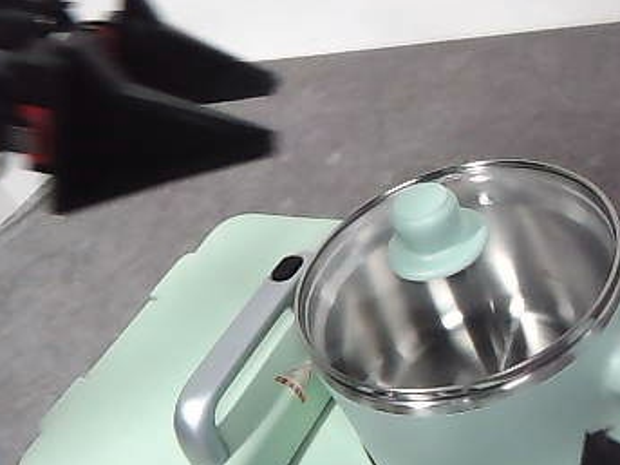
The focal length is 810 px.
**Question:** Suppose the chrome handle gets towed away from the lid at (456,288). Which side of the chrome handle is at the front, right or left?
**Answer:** left

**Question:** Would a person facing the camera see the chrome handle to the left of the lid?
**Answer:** no

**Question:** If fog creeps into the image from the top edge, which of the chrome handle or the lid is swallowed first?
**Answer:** the lid

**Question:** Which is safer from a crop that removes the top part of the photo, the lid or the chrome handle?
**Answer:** the chrome handle

